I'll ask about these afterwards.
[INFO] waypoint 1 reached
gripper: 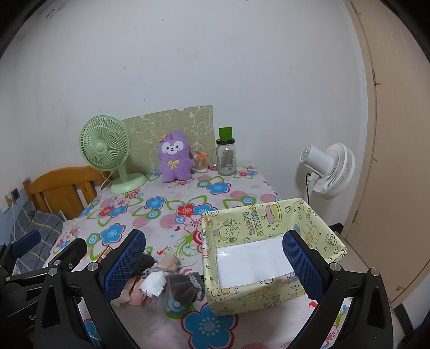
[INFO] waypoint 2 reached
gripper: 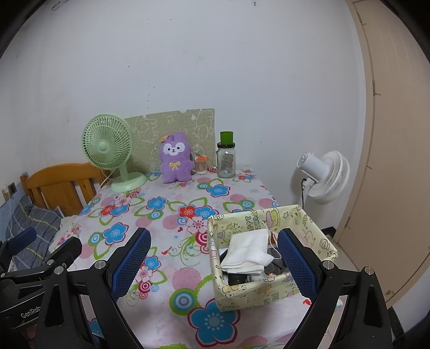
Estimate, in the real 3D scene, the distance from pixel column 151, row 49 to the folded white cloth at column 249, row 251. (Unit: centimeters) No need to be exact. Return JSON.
{"value_cm": 84}

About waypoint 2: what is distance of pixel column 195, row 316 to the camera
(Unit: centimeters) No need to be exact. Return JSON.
{"value_cm": 21}

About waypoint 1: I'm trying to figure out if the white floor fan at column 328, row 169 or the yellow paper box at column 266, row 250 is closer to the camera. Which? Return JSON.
{"value": "yellow paper box"}

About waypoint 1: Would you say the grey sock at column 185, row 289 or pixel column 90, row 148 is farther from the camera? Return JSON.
{"value": "pixel column 90, row 148"}

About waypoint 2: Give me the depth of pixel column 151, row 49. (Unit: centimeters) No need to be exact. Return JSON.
{"value_cm": 52}

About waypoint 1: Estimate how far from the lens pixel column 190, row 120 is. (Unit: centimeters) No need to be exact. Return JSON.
{"value_cm": 70}

